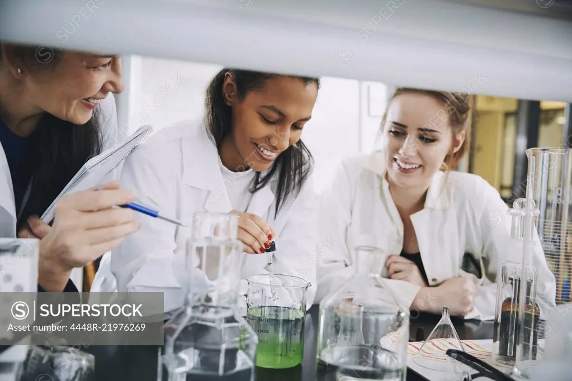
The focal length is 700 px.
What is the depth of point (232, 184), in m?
1.009
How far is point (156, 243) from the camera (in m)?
0.934
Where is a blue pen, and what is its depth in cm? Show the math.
Pixel: (150, 212)
Edges: (94, 189), (185, 225)
Span in the image = sqrt((185 - 94)^2 + (225 - 189)^2) = 98 px
True span: about 12.1 cm
Depth = focal length * true span / span in the image = 700 * 12.1 / 98 = 86.4 cm
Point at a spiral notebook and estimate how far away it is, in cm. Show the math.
Pixel: (99, 168)
Edges: (42, 214), (150, 125)
Span in the image = sqrt((150 - 42)^2 + (214 - 125)^2) = 140 px
True span: about 18.1 cm
Depth = focal length * true span / span in the image = 700 * 18.1 / 140 = 90.5 cm
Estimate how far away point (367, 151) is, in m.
1.126
